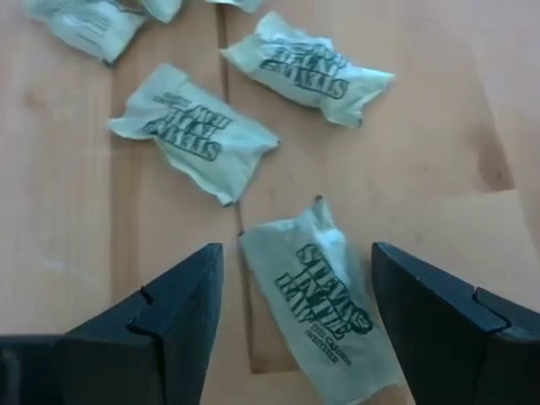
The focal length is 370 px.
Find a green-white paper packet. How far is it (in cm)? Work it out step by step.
Position in the image: (288, 60)
Edges: (290, 98), (323, 37)
Span in pixels = sqrt((323 - 290)^2 + (98 - 37)^2) = 69 px
True span: about 2.5 cm
Depth = focal length * true span / span in pixels = 370 * 2.5 / 69 = 13.4 cm
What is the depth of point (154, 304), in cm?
6.9
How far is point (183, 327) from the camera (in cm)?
7.0
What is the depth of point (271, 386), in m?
0.10
